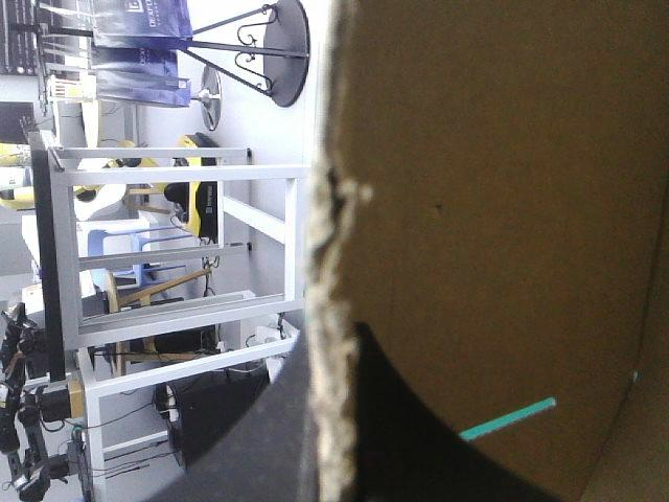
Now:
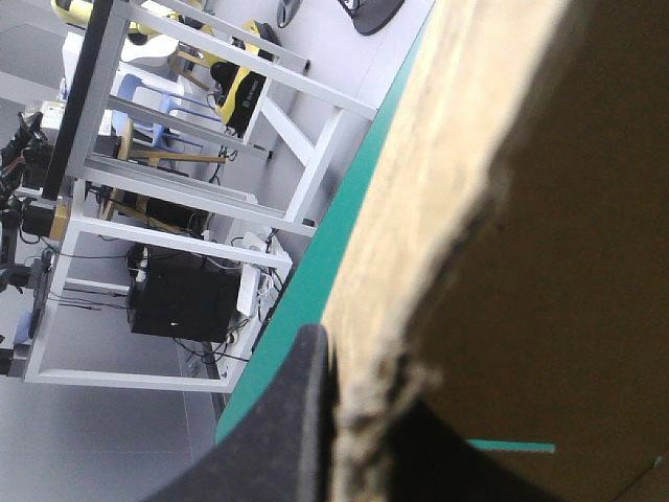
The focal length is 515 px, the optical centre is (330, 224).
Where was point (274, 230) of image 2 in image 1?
[280, 314]
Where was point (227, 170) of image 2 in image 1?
[216, 278]
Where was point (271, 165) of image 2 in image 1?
[254, 256]
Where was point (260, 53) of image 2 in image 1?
[203, 162]
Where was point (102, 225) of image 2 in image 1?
[119, 382]
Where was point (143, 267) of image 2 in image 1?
[172, 405]
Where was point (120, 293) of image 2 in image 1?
[161, 440]
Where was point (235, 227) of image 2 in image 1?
[244, 327]
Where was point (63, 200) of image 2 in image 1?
[72, 375]
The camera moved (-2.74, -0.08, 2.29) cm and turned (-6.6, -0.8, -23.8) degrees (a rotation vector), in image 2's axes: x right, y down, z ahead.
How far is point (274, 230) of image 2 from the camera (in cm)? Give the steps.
Same point in image 1: (280, 314)
Lens distortion: small
Without the rotation = (280, 314) rotated by (6.6, 0.8, 23.8) degrees = (268, 229)
Disparity in x = 268 - 274 = -6 px, too small to triangulate
Depth ≈ 251.2 cm
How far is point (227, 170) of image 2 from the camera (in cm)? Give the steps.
Same point in image 1: (216, 278)
Lens distortion: small
Without the rotation = (216, 278) rotated by (6.6, 0.8, 23.8) degrees = (223, 171)
Disparity in x = 223 - 227 = -4 px, too small to triangulate
Depth ≈ 375.7 cm
